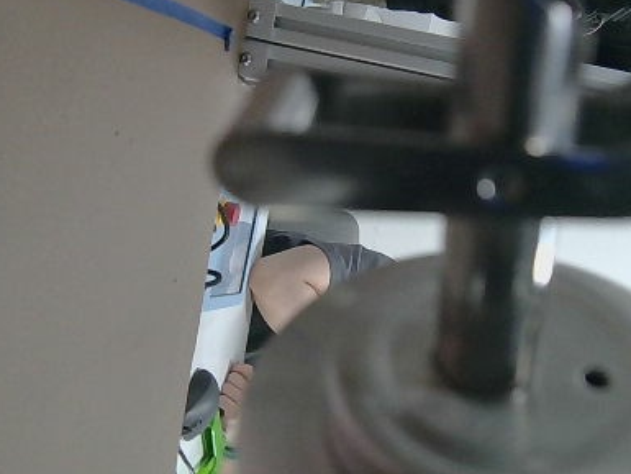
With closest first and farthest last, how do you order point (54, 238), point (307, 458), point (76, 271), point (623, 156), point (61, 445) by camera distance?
point (623, 156)
point (307, 458)
point (54, 238)
point (76, 271)
point (61, 445)

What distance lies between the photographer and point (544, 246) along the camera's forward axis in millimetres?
110

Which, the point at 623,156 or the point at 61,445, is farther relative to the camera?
the point at 61,445

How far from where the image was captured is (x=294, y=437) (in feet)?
0.401

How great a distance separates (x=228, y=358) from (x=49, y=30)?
958mm

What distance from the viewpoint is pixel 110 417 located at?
19.84 inches

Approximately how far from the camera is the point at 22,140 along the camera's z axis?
332 millimetres

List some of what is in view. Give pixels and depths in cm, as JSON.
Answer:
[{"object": "blurred cap", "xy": [505, 473], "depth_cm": 10.6}]

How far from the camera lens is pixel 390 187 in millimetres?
101

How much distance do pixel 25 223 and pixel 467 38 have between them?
0.292 m

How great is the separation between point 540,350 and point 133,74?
34.9 cm

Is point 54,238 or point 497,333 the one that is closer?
point 497,333

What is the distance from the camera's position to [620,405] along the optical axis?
11.4 cm

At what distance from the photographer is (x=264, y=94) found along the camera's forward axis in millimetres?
112

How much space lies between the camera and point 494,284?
0.110 meters

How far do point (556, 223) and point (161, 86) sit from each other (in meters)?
0.397

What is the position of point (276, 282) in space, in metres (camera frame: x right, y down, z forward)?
(-0.064, 0.076, 1.263)

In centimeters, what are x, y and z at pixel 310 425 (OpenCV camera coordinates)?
(-0.1, 3.0, 12.3)
